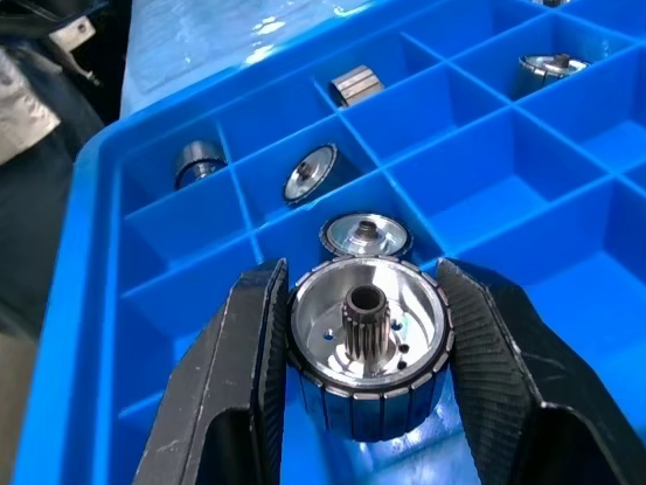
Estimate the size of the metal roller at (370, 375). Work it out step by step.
True size: about 3.6 cm
Edges: (370, 257), (370, 441)
Apparent size = 441 - 257 = 184 px
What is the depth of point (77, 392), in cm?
12.3
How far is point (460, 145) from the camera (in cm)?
17.6
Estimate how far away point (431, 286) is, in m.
0.091
